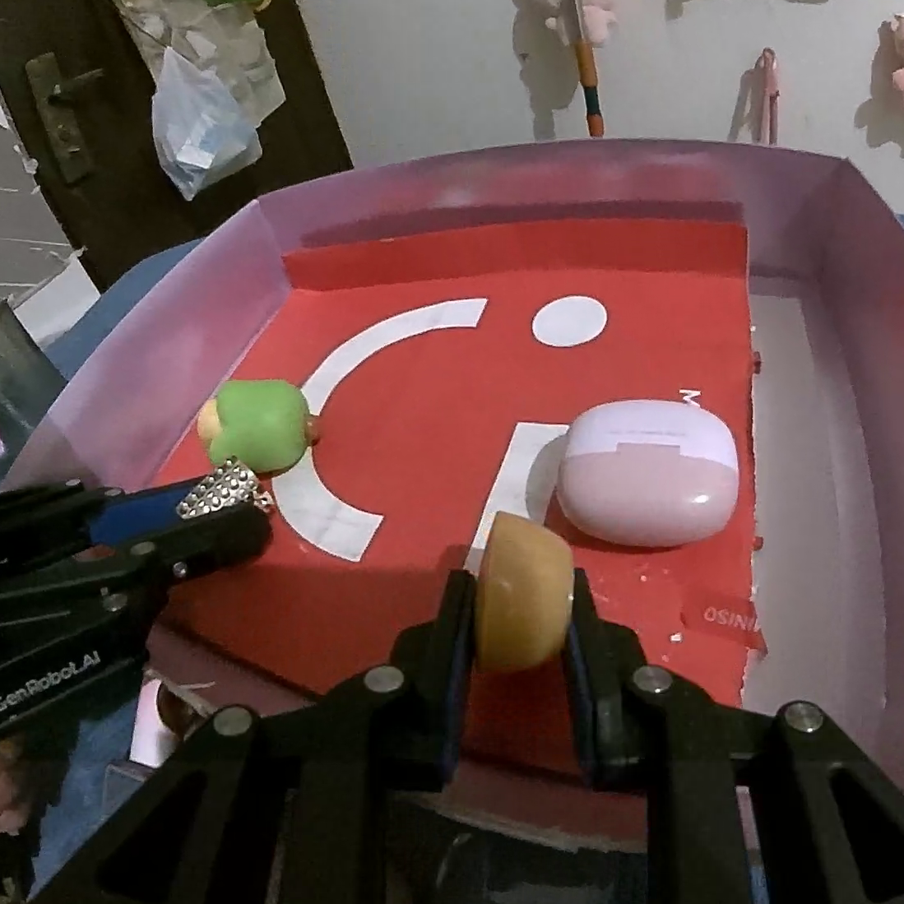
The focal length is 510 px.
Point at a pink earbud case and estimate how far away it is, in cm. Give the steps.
Location: (649, 475)
Edges: (559, 466), (740, 480)
Apparent size = sqrt((740 - 559)^2 + (480 - 466)^2) = 182 px
True size ≈ 5.0 cm
Depth = focal length * true size / apparent size = 510 * 5.0 / 182 = 14.0 cm
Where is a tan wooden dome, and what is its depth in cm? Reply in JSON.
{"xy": [519, 594], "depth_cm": 9.6}
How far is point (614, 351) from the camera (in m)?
0.19
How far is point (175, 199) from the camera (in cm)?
69.3
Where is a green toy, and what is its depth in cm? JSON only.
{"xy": [260, 435], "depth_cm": 17.5}
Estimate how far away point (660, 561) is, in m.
0.14
